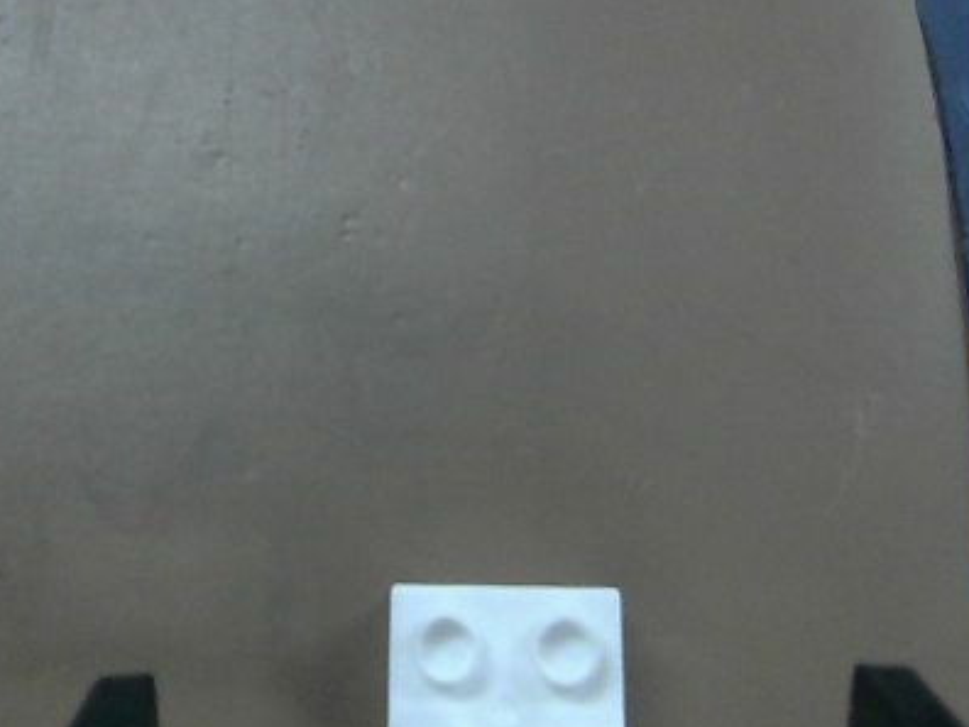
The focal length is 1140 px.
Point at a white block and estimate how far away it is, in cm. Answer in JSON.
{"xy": [502, 674], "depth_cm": 15.2}
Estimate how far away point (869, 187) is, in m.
0.19
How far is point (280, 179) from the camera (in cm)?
19.5
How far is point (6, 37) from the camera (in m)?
0.20
